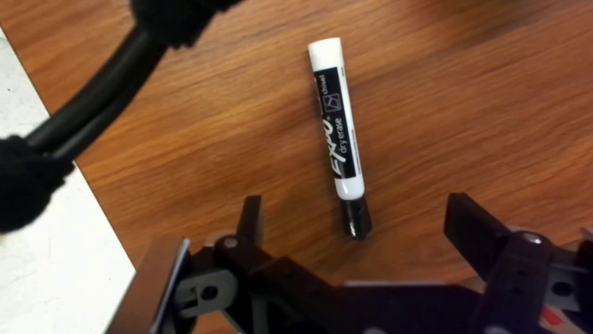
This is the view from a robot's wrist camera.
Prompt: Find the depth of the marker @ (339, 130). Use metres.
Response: 0.192

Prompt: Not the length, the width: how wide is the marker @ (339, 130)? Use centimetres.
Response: 1.7

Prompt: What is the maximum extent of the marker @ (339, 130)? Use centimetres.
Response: 11.9

